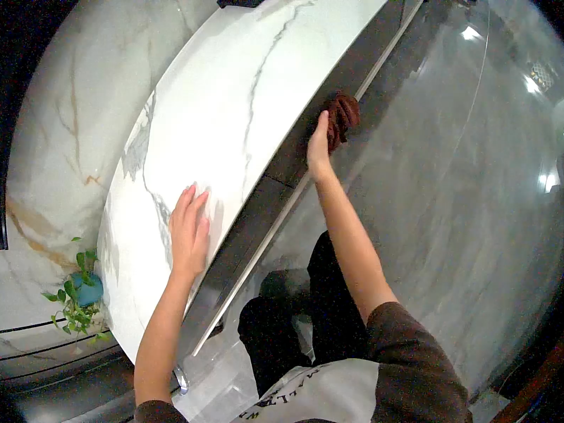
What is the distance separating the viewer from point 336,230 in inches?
13.95

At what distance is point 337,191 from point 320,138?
93mm

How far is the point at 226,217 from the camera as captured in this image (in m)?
0.313

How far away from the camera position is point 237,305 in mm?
775

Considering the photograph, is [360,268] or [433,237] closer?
[360,268]

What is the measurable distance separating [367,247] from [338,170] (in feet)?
1.292

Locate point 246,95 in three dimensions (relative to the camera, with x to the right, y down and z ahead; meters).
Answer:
(-0.058, -0.189, 0.313)

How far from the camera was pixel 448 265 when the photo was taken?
0.508 m

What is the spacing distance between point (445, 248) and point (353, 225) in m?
0.438

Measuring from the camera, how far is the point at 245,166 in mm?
305

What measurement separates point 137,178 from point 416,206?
0.757m

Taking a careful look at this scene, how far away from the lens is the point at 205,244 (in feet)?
0.979

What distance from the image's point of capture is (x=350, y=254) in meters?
0.331

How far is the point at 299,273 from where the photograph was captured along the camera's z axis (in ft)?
2.201

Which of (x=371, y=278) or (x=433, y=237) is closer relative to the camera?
(x=371, y=278)

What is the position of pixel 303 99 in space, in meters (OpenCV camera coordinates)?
(0.031, -0.161, 0.281)

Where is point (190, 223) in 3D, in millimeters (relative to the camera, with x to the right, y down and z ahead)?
(-135, 18, 300)

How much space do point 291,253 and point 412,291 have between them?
0.424 metres

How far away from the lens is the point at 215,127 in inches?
12.87

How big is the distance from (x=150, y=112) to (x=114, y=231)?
0.309m
